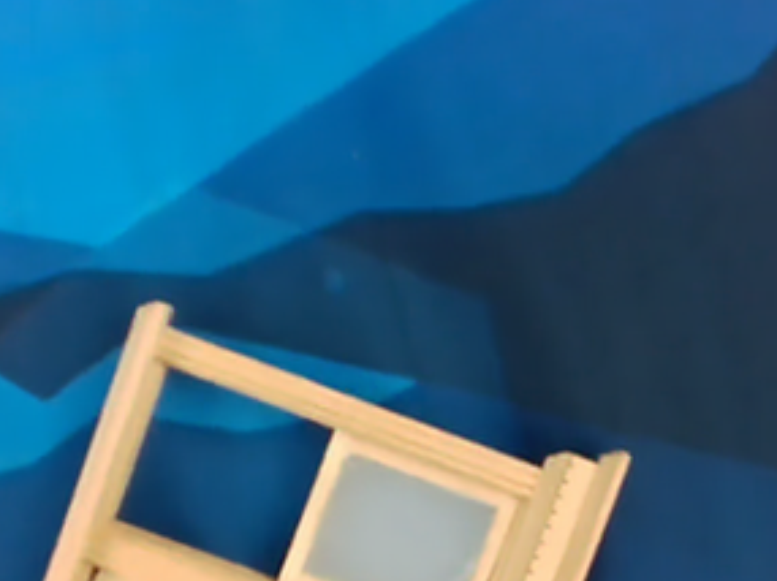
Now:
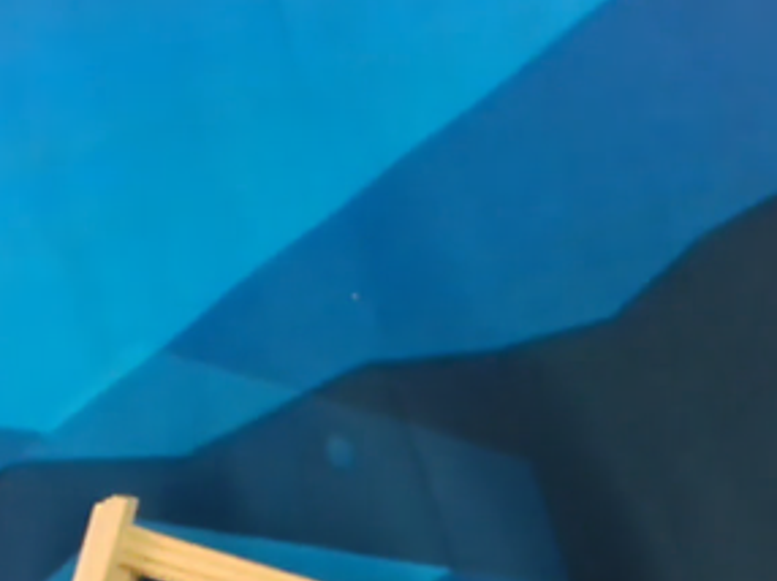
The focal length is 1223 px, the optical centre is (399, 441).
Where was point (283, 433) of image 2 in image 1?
[288, 260]
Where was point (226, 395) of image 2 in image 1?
[244, 227]
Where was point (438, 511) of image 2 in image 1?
[409, 331]
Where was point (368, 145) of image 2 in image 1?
[365, 21]
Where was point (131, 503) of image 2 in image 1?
[168, 309]
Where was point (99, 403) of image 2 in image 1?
[142, 228]
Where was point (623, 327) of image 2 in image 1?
[568, 185]
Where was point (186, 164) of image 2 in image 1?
[216, 31]
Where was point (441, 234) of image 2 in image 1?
[422, 100]
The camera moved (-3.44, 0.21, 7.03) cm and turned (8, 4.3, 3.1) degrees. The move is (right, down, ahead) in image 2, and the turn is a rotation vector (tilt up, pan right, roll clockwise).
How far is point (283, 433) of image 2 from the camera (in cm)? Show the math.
Same point in image 1: (288, 260)
Lens distortion: small
Corrected for the turn = (288, 260) rotated by (-8, -4.3, -3.1) degrees = (191, 440)
Disparity in x = 191 - 283 = -92 px
Pixels from centre = 191 - 399 = -208 px
Depth = (focal length * move right - pixels from centre * move ahead) / disparity = (1223 * (-3.44) - (-208) * 7.03) / (-92) = (-4207.12 - (-1462.24)) / (-92) = -2744.88 / (-92) = 29.8 cm
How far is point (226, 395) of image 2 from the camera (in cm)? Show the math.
Same point in image 1: (244, 227)
Lens distortion: small
Corrected for the turn = (244, 227) rotated by (-8, -4.3, -3.1) degrees = (146, 409)
Disparity in x = 146 - 226 = -80 px
Pixels from centre = 146 - 399 = -253 px
Depth = (focal length * move right - pixels from centre * move ahead) / disparity = (1223 * (-3.44) - (-253) * 7.03) / (-80) = (-4207.12 - (-1778.59)) / (-80) = -2428.53 / (-80) = 30.4 cm
